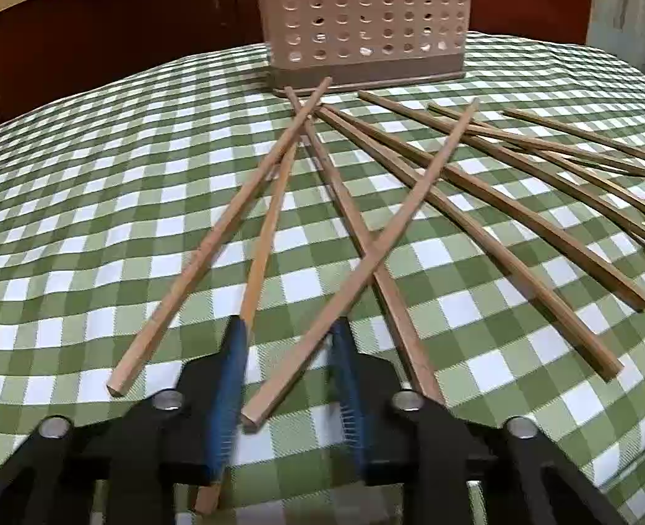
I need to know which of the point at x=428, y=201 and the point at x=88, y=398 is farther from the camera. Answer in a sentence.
Of the point at x=428, y=201 and the point at x=88, y=398, the one sitting further away is the point at x=428, y=201.
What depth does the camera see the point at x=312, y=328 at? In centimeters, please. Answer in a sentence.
The range from the camera to the point at x=312, y=328 is 13.7 cm.
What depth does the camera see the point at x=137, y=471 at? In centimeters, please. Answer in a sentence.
The point at x=137, y=471 lies at roughly 5.7 cm from the camera.
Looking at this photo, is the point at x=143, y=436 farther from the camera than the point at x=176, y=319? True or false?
false
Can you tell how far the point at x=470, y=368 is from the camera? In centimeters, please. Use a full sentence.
The distance between the camera and the point at x=470, y=368 comes out to 12.7 cm.
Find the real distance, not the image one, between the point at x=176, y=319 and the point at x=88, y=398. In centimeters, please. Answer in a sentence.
The point at x=176, y=319 and the point at x=88, y=398 sit about 4.9 cm from each other.
